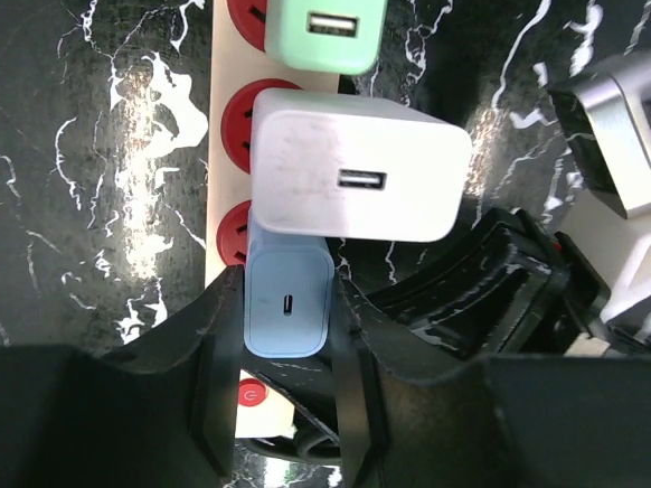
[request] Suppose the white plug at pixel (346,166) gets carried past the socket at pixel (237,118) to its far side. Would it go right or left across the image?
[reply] Left.
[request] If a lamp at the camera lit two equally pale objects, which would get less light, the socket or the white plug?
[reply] The socket.
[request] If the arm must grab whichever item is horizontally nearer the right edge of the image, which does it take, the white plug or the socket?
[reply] The white plug.
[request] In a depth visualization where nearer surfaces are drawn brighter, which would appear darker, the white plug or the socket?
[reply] The socket.
